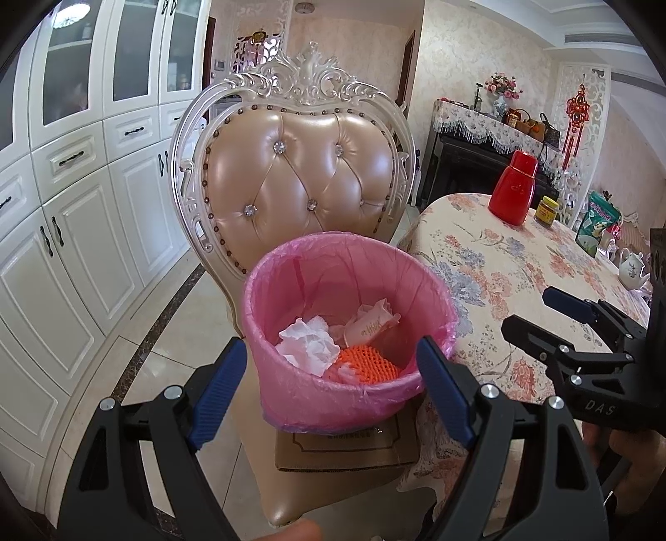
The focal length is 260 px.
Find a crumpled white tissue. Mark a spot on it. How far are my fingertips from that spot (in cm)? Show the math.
Where the fingertips would meet: at (331, 340), depth ≈ 13.1 cm
Crumpled white tissue: at (309, 343), depth ≈ 25.6 cm
Ahead = object depth − fingertip depth = 25.6 − 13.1 = 12.5 cm
Right of the fingertips ≈ -2.2 cm
Down from the fingertips ≈ 3.7 cm
Total distance = √(ahead² + right² + down²) = √(12.5² + (-2.2)² + 3.7²) = 13.2 cm
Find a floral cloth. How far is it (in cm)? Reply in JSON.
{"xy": [500, 270], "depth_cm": 43.3}
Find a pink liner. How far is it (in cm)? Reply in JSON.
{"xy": [349, 240], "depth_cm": 36.7}
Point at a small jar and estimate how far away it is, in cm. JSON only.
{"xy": [547, 210], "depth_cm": 71.0}
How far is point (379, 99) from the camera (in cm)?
48.0
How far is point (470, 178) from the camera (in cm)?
212.6
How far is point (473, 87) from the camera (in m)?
1.865
